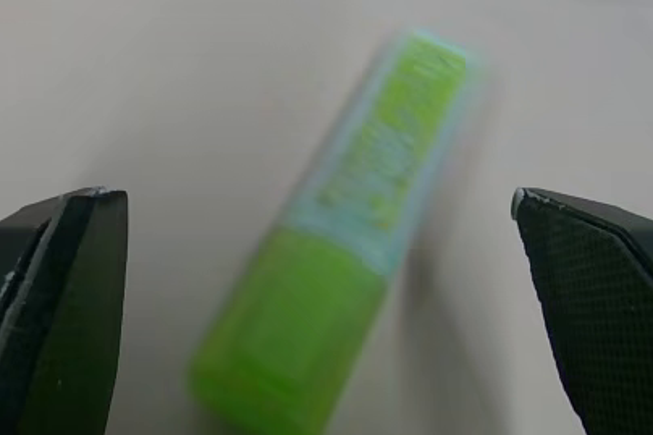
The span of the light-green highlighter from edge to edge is 3 centimetres.
